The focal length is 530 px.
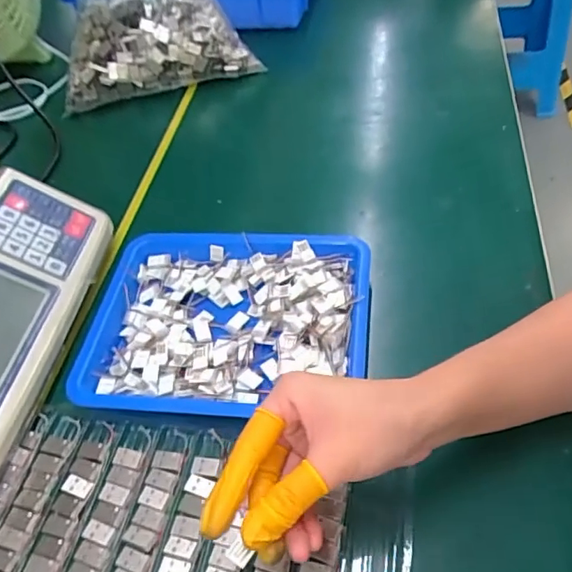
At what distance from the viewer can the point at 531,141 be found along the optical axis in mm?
1723

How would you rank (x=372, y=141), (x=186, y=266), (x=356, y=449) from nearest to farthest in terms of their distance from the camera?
(x=356, y=449), (x=186, y=266), (x=372, y=141)

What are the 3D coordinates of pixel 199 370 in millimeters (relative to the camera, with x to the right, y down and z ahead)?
(-65, 64, 398)

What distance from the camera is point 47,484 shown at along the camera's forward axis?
0.357 m

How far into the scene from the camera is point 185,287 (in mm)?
455

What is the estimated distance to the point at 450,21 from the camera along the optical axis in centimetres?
99.0

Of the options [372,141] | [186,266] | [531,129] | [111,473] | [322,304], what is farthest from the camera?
[531,129]

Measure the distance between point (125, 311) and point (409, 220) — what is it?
0.917ft

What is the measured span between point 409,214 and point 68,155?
445 millimetres

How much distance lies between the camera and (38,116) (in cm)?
65.5

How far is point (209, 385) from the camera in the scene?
15.19 inches

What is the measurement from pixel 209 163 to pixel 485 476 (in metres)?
0.446

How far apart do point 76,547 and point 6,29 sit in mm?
677

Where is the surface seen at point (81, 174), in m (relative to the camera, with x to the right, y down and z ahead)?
(-0.267, -0.146, 0.702)

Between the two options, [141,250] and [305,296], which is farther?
[141,250]

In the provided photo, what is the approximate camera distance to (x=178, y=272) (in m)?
0.474

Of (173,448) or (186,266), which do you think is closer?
(173,448)

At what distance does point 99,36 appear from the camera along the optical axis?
2.155 ft

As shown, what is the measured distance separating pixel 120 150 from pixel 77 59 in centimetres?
11.7

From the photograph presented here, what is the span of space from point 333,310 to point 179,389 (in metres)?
0.130

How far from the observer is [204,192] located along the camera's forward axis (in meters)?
0.615

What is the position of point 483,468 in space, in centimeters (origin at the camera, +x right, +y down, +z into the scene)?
(13.5, 12.5, 35.4)

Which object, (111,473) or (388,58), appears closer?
(111,473)
